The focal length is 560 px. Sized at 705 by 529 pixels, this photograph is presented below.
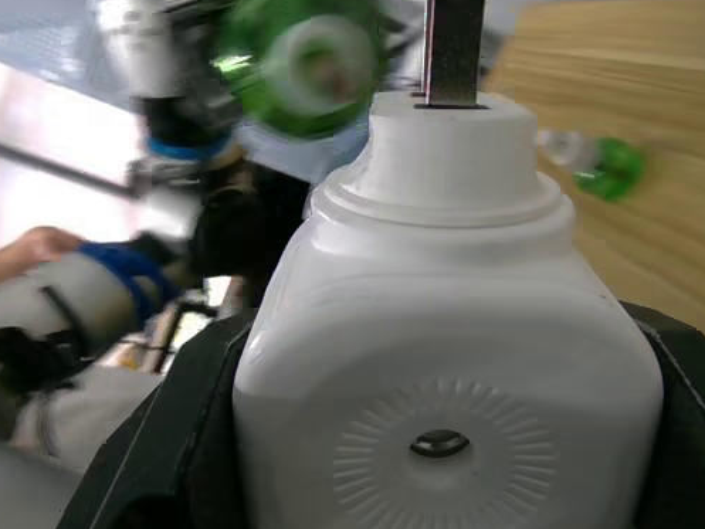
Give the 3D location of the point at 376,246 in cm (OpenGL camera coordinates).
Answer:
(0.3, 0.2, -7.0)

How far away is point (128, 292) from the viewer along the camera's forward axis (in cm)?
34.9

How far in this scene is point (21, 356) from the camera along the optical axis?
0.997 ft

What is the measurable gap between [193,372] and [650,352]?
0.059 m

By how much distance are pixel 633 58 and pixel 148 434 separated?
0.472m

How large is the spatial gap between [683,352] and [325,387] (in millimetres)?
48

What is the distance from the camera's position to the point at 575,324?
6.4cm

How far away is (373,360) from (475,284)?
15 mm

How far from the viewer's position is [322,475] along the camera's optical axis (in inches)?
2.88

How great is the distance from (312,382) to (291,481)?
0.054 ft

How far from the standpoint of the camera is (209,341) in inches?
3.24

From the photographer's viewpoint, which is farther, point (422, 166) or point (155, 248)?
point (155, 248)

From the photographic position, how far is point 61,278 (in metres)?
0.339

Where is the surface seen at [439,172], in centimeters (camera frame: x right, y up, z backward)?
(1.1, 1.1, -6.7)

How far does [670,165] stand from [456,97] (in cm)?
35.1

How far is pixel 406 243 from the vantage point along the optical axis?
0.068 m

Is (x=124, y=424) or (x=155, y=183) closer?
(x=124, y=424)

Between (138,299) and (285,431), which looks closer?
(285,431)

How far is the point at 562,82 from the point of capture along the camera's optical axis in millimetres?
513

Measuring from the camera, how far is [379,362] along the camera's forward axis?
66 millimetres

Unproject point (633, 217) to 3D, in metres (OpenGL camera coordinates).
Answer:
(0.194, 0.032, -0.374)
